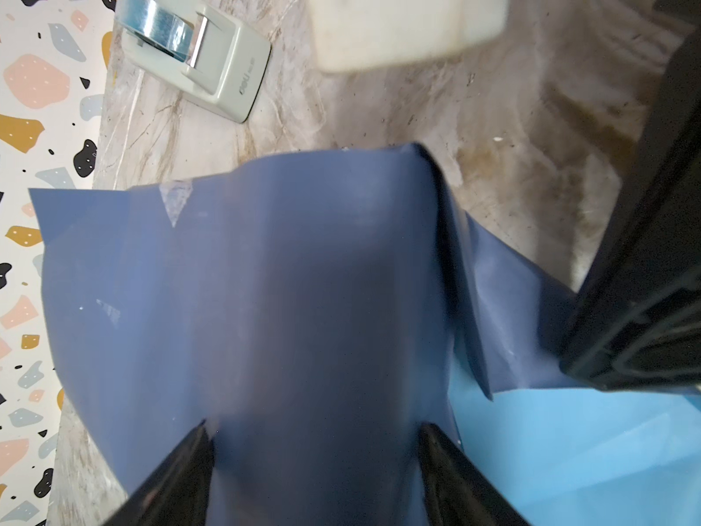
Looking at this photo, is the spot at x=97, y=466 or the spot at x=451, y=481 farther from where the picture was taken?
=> the spot at x=97, y=466
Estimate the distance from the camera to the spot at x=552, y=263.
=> 0.113 m
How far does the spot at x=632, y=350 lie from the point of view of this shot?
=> 0.082 m
